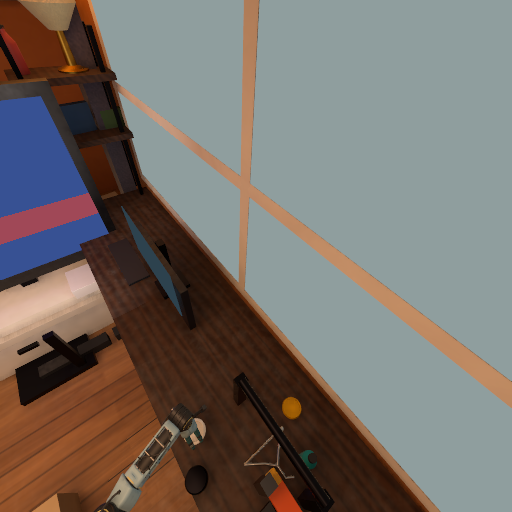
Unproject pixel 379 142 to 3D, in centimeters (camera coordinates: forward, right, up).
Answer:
(51.6, 25.4, 23.4)

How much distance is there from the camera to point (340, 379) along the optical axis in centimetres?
104.0

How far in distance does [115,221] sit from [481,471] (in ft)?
7.887

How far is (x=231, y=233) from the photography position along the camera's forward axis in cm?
128.0

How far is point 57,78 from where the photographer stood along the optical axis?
150.6 centimetres

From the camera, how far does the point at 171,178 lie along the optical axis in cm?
166.2

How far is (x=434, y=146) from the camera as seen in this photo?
445 millimetres

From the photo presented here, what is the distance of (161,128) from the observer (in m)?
1.428

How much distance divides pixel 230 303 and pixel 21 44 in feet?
10.345

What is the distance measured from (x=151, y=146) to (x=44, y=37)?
2018 millimetres

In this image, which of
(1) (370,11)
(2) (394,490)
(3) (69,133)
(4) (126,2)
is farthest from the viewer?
(3) (69,133)

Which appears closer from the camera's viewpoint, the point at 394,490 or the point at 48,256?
the point at 394,490

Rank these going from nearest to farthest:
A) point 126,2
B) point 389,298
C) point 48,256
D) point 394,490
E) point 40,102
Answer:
point 389,298
point 394,490
point 126,2
point 40,102
point 48,256

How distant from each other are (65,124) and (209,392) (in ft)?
5.448

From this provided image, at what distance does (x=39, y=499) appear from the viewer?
1.504m

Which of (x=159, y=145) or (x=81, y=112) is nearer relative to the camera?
(x=159, y=145)

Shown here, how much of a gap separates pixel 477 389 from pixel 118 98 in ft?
8.088

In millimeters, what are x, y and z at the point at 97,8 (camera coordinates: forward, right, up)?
(1423, -901, 1407)

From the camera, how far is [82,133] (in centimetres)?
187.0

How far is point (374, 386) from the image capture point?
0.877 m

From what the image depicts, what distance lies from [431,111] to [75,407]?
99.74 inches

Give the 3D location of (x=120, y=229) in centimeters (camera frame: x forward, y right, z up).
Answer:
(200.3, -108.4, 21.2)

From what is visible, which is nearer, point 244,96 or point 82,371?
point 244,96
